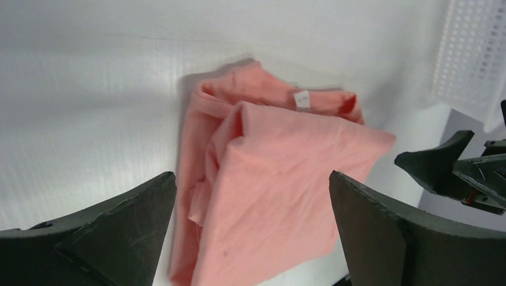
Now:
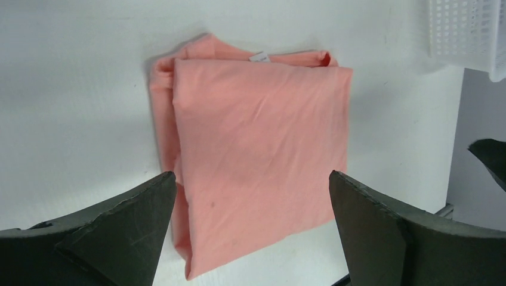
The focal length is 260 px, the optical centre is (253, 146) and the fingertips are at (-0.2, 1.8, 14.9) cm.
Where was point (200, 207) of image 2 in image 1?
[212, 256]
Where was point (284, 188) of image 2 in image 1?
[291, 237]
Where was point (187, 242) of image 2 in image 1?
[185, 276]
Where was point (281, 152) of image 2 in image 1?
[299, 203]
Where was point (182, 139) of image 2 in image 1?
[220, 181]
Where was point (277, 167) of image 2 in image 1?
[291, 218]
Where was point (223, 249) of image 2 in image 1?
out of view
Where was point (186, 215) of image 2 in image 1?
[193, 258]
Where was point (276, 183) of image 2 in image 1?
[286, 233]
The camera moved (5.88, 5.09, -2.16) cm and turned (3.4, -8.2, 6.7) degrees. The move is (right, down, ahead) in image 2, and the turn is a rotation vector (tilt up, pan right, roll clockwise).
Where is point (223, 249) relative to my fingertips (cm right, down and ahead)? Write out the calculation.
Same point in image 1: out of view, so can't triangulate
Depth by eye ≈ 28.2 cm
Right of the camera = (x - centre x) · depth / focal length = (223 - 253) · 28.2 / 260 = -3.3 cm
Down from the camera = (y - centre y) · depth / focal length = (249 - 146) · 28.2 / 260 = 11.2 cm
From the fingertips = (right, down, depth) - fingertips = (-3.3, 11.2, 28.2) - (-0.2, 1.8, 14.9) = (-3.1, 9.4, 13.3) cm
Between the fingers? no
